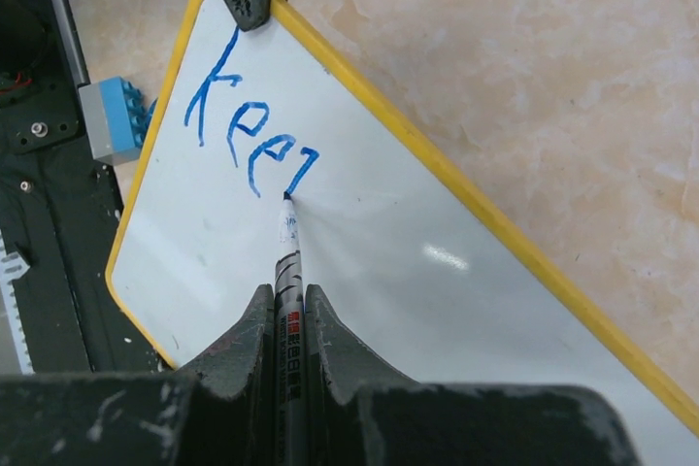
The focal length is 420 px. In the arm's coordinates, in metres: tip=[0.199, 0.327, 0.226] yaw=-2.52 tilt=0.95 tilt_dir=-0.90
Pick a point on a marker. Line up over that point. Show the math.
Marker: at (286, 308)
Where the gripper would land: (316, 279)
Error right in the image ≈ 0.000 m
Error up in the image ≈ -0.001 m
Image right, in the arm's axes = (cos(yaw), sin(yaw)) = (cos(-2.52), sin(-2.52)) = (-0.813, -0.582)
Image up, in the arm's axes = (-sin(yaw), cos(yaw)) = (0.582, -0.813)
Move = error right * image right + error up * image up = 0.000 * (-0.813, -0.582) + (-0.001) * (0.582, -0.813) = (-0.001, 0.001) m
New position = tip + move = (0.199, 0.327) + (-0.001, 0.001) = (0.198, 0.328) m
Length of the move = sqrt((-0.001)^2 + 0.001^2) = 0.001 m
Lined up already (within 0.02 m)? 0.001 < 0.02, so yes
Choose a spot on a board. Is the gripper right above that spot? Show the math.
Board: at (273, 123)
Where the gripper would land: (316, 279)
Error right in the image ≈ -0.012 m
Error up in the image ≈ 0.070 m
Image right, in the arm's axes = (cos(yaw), sin(yaw)) = (cos(-2.52), sin(-2.52)) = (-0.813, -0.582)
Image up, in the arm's axes = (-sin(yaw), cos(yaw)) = (0.582, -0.813)
Move = error right * image right + error up * image up = -0.012 * (-0.813, -0.582) + 0.070 * (0.582, -0.813) = (0.050, -0.050) m
New position = tip + move = (0.199, 0.327) + (0.050, -0.050) = (0.249, 0.277) m
Length of the move = sqrt(0.050^2 + (-0.050)^2) = 0.071 m
Lined up (within 0.02 m)? 0.071 >= 0.02, so no
